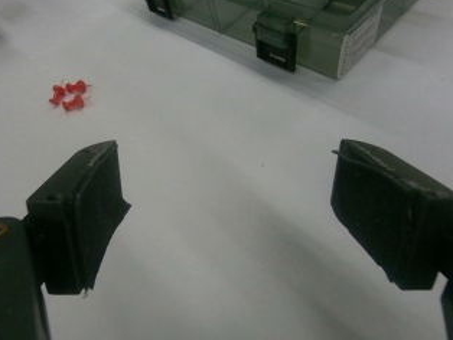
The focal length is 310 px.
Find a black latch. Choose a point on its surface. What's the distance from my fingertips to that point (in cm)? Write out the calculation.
Where the fingertips would meet: at (229, 185), depth ≈ 11.2 cm
Black latch: at (273, 26), depth ≈ 16.8 cm
Ahead = object depth − fingertip depth = 16.8 − 11.2 = 5.6 cm
Right of the fingertips ≈ 2.8 cm
Down from the fingertips ≈ -8.2 cm
Total distance = √(ahead² + right² + down²) = √(5.6² + 2.8² + (-8.2)²) = 10.3 cm
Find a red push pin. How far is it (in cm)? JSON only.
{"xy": [74, 88], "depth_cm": 23.1}
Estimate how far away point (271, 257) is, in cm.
13.5
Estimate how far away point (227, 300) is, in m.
0.13
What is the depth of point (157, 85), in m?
0.21
